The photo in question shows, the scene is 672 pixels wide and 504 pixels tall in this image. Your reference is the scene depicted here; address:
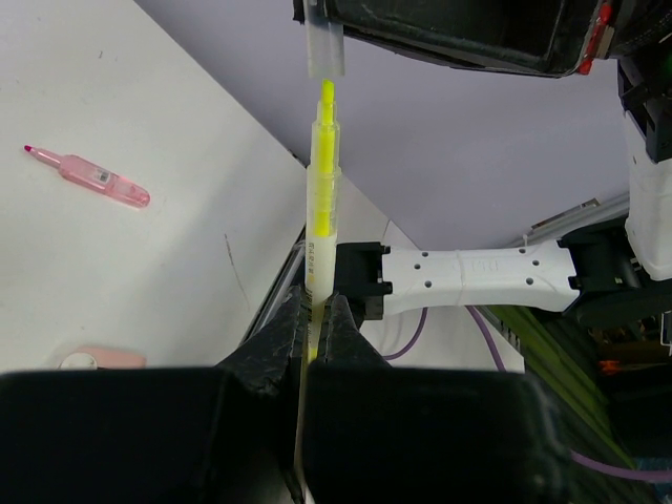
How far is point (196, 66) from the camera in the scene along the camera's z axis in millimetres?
599

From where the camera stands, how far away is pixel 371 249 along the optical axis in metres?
0.440

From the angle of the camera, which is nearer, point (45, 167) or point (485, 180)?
point (45, 167)

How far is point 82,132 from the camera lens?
436 millimetres

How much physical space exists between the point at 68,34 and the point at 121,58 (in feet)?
0.185

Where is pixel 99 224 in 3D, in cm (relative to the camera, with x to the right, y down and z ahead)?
(-23.7, -3.2, 41.0)

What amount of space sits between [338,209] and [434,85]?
23.3cm

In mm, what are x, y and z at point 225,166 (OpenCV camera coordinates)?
(-150, -121, 556)

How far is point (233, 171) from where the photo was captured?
0.563 m

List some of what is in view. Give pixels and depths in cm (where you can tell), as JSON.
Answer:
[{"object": "yellow highlighter", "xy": [322, 189], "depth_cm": 12.5}, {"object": "clear cap", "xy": [323, 47]}]

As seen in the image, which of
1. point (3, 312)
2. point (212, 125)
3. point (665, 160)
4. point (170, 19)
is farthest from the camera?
point (170, 19)

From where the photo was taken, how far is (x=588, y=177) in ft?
2.021

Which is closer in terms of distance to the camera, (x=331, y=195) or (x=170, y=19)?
(x=331, y=195)

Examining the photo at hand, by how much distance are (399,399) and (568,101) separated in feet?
2.109

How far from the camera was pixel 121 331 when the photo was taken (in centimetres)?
38.4

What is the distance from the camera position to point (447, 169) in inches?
26.17

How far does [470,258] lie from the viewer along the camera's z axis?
423 mm

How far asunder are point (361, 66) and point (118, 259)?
16.41 inches
